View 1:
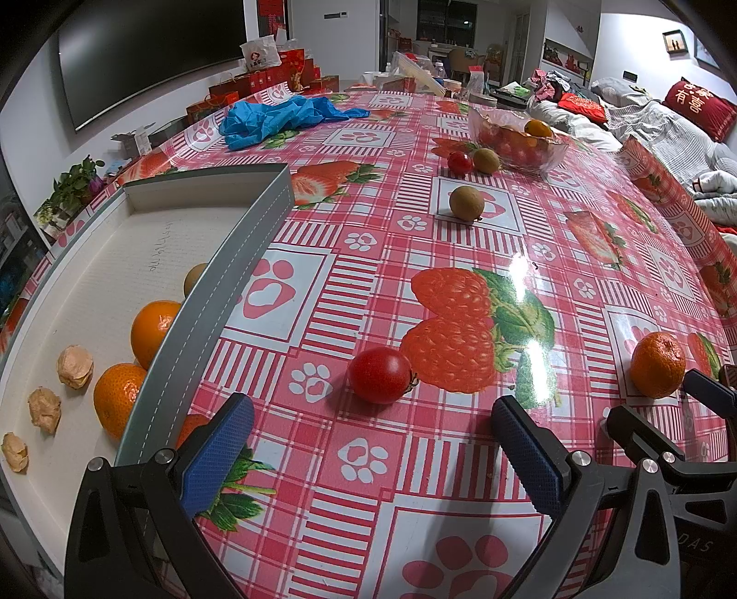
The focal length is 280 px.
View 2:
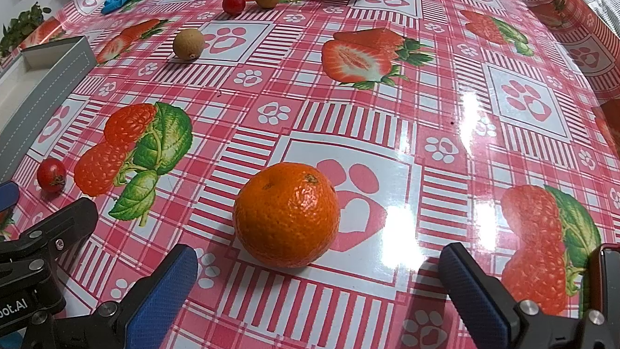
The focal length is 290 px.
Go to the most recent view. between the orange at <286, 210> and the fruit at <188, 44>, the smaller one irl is the fruit.
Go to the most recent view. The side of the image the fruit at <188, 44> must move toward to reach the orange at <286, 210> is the right.
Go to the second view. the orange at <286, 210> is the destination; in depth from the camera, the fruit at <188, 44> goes closer
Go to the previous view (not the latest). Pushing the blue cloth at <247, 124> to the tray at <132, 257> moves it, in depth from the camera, closer
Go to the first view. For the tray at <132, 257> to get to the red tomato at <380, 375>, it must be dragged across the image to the right.
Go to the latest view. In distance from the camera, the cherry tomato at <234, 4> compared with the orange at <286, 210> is farther.
